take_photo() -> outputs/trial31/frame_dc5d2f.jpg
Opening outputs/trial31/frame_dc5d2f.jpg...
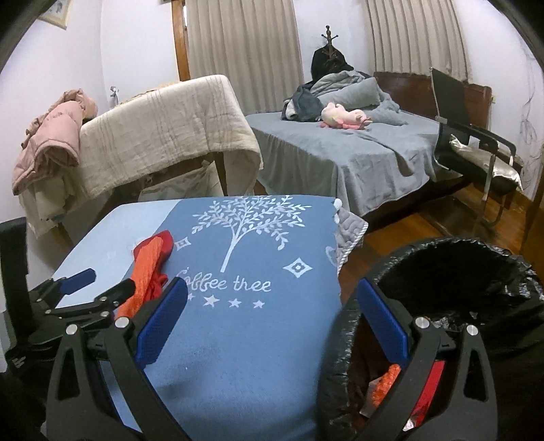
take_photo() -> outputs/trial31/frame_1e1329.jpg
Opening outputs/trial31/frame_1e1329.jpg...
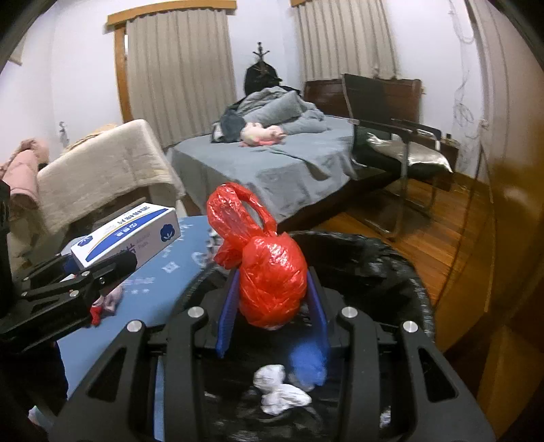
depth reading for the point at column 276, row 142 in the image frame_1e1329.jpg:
46.9 in
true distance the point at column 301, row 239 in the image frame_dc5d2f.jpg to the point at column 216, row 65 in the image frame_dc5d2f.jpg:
101.4 in
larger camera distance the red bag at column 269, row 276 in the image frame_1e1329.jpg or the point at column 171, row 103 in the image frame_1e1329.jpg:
The point at column 171, row 103 in the image frame_1e1329.jpg
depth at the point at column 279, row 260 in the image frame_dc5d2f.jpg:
10.3 in
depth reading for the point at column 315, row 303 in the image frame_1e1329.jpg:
3.5 in
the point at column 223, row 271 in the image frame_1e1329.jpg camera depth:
12.3 in
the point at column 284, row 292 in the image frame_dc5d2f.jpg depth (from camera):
8.7 in
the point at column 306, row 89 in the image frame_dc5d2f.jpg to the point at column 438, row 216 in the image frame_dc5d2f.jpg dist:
55.3 in
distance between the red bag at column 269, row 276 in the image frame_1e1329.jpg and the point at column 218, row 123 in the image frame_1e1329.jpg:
72.8 in
